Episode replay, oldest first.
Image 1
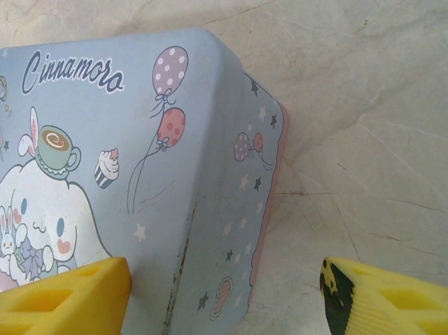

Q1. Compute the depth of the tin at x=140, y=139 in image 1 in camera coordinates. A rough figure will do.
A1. 9 centimetres

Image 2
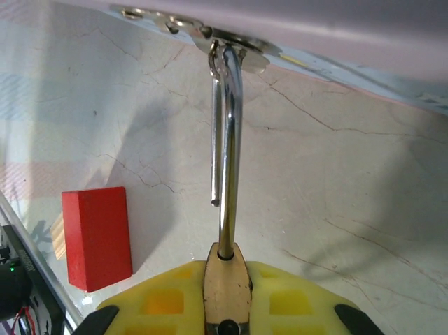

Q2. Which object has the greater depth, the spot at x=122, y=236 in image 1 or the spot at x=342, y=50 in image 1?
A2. The spot at x=342, y=50 in image 1

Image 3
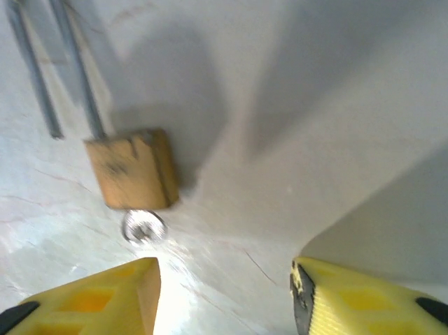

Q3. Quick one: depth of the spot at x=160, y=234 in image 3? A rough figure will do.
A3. 11 centimetres

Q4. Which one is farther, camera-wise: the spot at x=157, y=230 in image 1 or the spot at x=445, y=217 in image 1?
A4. The spot at x=445, y=217 in image 1

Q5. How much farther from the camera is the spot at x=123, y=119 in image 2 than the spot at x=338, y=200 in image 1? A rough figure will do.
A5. 5 centimetres

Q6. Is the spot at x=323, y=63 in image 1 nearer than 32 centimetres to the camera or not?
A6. Yes

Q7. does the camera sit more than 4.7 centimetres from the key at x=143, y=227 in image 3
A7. Yes

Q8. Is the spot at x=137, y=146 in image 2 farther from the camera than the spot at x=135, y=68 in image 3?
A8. Yes

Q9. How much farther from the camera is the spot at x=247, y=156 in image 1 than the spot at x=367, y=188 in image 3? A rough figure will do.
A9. 4 centimetres

